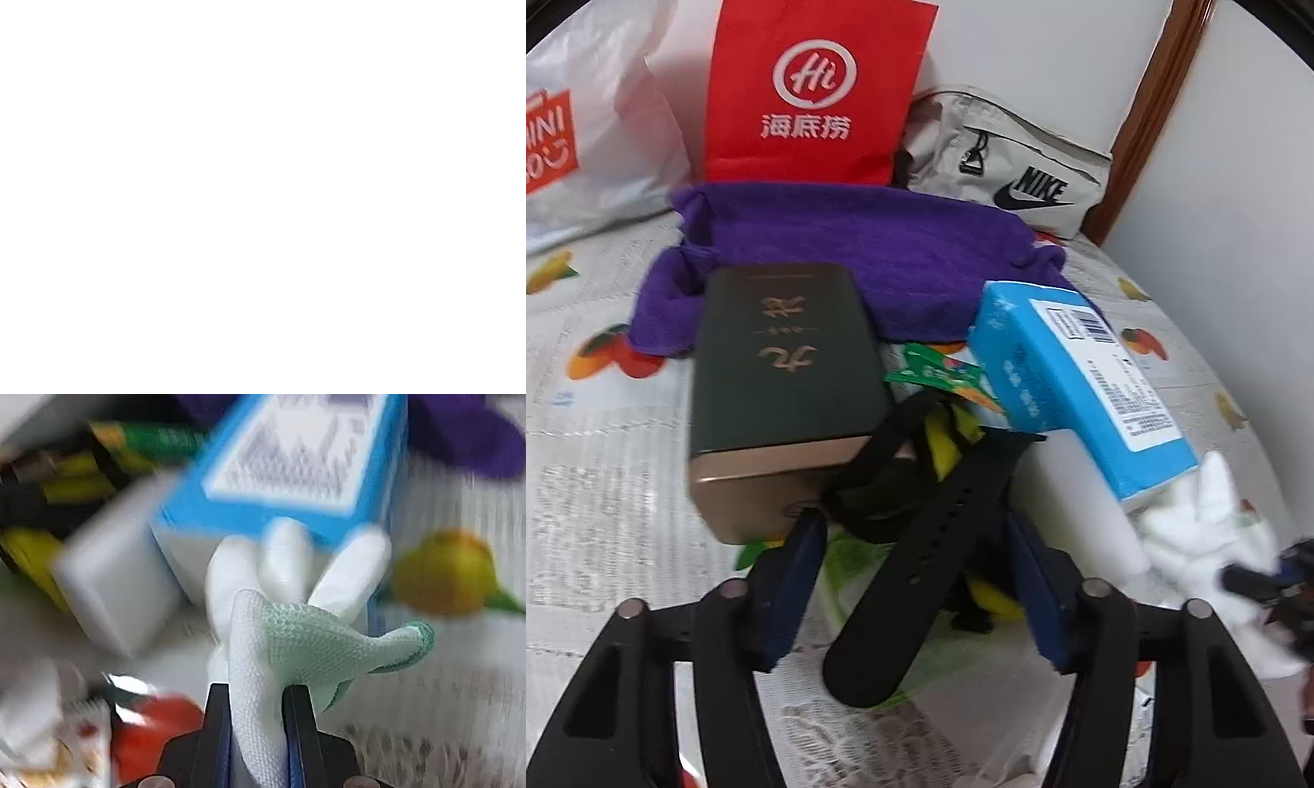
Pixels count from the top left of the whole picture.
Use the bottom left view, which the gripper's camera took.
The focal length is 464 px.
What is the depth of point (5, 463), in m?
0.25
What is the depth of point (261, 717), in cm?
9.8
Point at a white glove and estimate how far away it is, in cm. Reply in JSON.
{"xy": [256, 745], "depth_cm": 9.5}
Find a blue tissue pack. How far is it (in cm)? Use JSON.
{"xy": [301, 444], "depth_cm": 20.3}
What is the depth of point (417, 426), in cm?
26.7
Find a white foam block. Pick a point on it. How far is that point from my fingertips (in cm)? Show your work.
Where the fingertips would meet: pixel (262, 707), depth ≈ 12.9 cm
White foam block: pixel (120, 572), depth ≈ 18.6 cm
Ahead = object depth - fingertip depth = 18.6 - 12.9 = 5.7 cm
Right of the fingertips ≈ -5.8 cm
Down from the fingertips ≈ -3.9 cm
Distance = √(ahead² + right² + down²) = √(5.7² + (-5.8)² + (-3.9)²) = 9.0 cm
